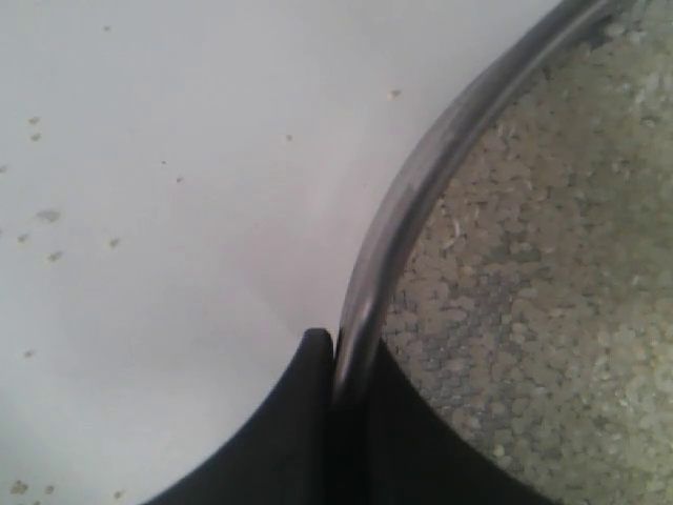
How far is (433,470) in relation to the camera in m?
0.066

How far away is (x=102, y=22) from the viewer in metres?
0.138

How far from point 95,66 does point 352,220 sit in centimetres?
8.0

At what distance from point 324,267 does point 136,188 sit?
0.055 meters

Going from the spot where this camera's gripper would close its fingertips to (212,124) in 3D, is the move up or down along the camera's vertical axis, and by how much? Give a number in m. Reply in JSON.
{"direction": "up", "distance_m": 0.061}

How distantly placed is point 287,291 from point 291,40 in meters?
0.071

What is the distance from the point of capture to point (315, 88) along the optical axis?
14.9cm

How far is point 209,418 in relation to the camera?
0.465 ft

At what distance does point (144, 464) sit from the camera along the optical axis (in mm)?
138

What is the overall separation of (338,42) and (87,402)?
0.119 metres

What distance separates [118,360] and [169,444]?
1.04 inches

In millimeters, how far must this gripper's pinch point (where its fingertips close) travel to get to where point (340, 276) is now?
35

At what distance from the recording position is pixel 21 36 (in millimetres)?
133

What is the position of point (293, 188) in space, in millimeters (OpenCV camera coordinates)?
(-12, -11, 147)

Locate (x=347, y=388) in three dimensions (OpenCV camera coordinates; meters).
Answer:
(0.002, 0.028, 0.092)

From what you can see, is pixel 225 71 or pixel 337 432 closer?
pixel 337 432

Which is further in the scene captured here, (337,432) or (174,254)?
(174,254)

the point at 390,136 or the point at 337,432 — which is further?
the point at 390,136

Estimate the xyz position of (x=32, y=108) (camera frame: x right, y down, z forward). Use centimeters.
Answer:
(-7.8, -3.1, 13.4)

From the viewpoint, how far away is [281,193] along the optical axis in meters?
0.146

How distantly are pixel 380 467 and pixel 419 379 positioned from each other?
2.88 inches

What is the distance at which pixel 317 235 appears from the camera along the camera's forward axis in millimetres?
148

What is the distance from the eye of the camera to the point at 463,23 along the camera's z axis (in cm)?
15.3

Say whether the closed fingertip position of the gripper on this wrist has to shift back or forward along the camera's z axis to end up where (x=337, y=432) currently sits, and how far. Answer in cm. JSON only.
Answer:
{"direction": "back", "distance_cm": 3.1}

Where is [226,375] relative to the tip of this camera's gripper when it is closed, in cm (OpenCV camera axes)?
(-3.2, 0.8, 2.3)
